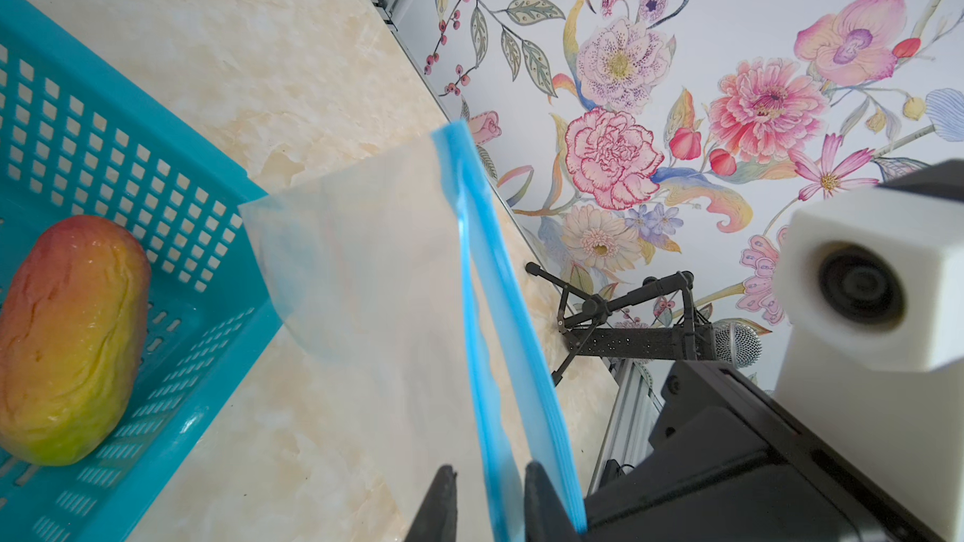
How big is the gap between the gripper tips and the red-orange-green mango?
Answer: It measures 218 millimeters.
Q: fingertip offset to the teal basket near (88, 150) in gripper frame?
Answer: 220 millimeters to the left, 61 millimeters up and 141 millimeters forward to reach the teal basket.
